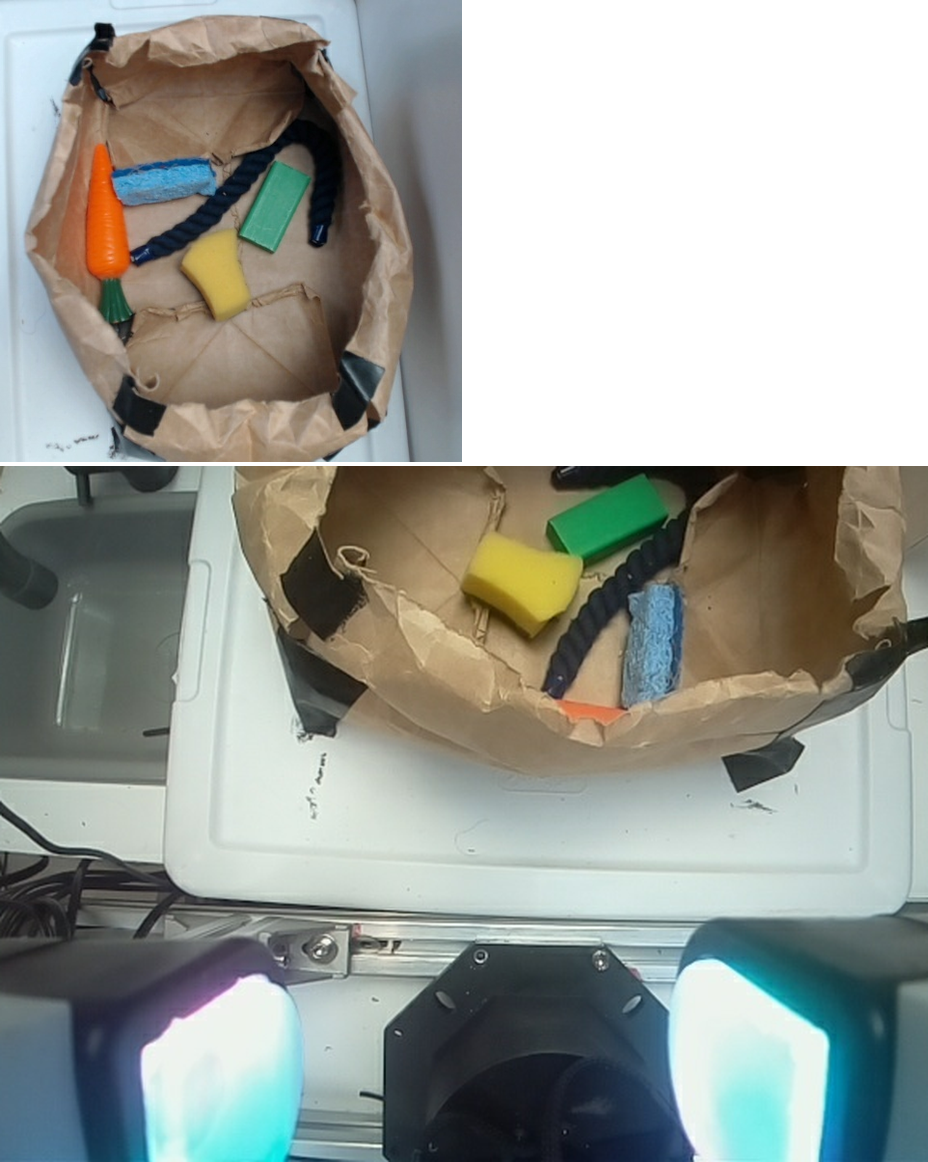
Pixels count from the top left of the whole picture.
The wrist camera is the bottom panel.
more distant: the white table @ [523, 835] or the paper bag @ [504, 719]: The white table
the yellow sponge @ [523, 580] real width: 4 cm
the yellow sponge @ [523, 580] camera distance: 26 cm
length estimate for the yellow sponge @ [523, 580]: 5 cm
true distance the white table @ [523, 835] to the yellow sponge @ [523, 580]: 13 cm
